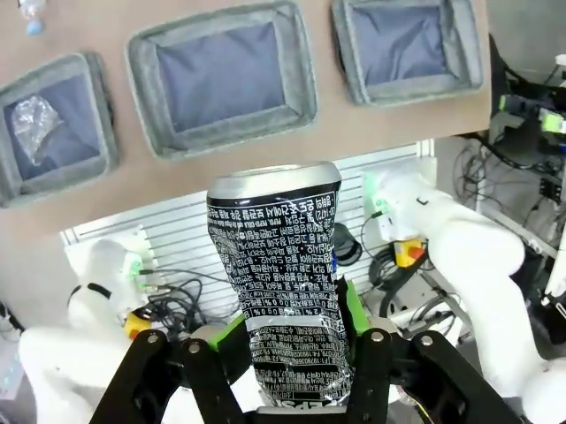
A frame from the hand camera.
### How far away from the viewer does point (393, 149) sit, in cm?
80.2 cm

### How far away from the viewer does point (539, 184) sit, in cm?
130.7 cm

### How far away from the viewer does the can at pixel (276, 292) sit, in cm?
11.4 cm

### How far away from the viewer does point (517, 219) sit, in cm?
200.6 cm

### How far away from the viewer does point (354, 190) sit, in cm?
83.6 cm

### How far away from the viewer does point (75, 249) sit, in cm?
73.1 cm

